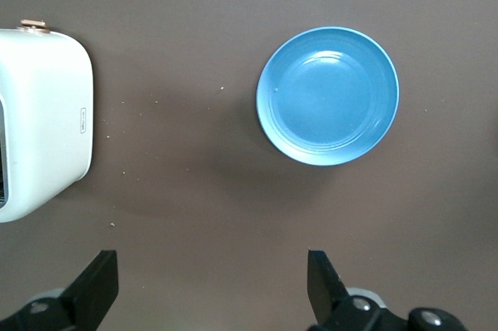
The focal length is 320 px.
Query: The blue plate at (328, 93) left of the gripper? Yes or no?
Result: No
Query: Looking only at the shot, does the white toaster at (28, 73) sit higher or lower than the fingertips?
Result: Higher
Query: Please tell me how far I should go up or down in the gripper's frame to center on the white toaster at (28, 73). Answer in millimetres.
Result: Up by 112 mm
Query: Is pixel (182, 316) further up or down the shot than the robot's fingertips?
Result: Down
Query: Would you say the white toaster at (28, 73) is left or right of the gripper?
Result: Left
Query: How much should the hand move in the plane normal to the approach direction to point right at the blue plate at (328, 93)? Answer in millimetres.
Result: Right by 147 mm, up by 95 mm
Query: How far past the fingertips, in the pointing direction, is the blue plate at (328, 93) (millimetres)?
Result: 317 mm
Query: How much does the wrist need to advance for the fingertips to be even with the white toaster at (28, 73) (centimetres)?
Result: 19.3 cm
